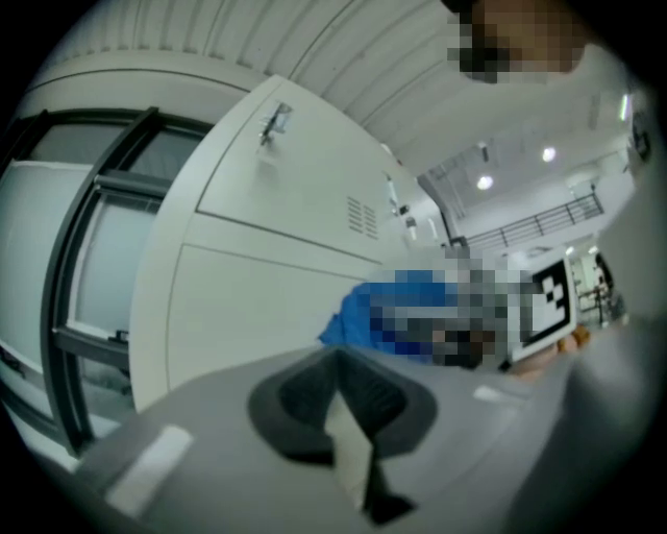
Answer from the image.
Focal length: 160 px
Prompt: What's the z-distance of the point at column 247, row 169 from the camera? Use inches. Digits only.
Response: 5.6

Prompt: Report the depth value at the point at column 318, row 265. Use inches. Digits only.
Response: 6.7

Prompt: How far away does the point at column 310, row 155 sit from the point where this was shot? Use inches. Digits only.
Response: 8.1

